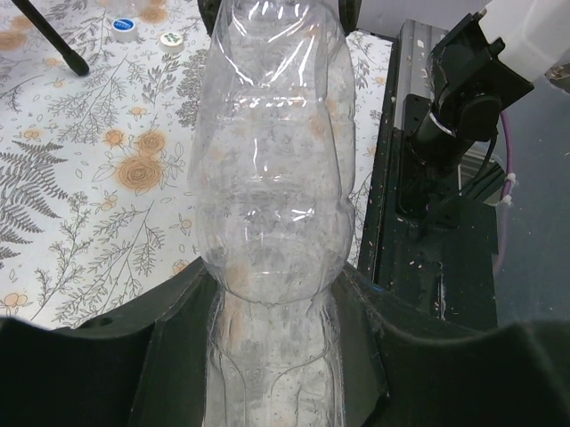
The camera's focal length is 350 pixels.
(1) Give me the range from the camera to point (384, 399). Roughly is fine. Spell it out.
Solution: Sixty-six millimetres.
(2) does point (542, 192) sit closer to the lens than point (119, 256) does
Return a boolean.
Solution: False
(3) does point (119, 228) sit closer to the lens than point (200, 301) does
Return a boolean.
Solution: False
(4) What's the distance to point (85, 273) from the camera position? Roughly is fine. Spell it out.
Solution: Two hundred ninety-three millimetres.
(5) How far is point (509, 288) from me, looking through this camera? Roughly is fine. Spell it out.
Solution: Three hundred forty-nine millimetres.
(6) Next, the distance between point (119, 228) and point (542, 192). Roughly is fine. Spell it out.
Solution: Four hundred eighty-five millimetres.
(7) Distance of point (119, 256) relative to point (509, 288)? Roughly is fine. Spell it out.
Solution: Three hundred seventy-eight millimetres.
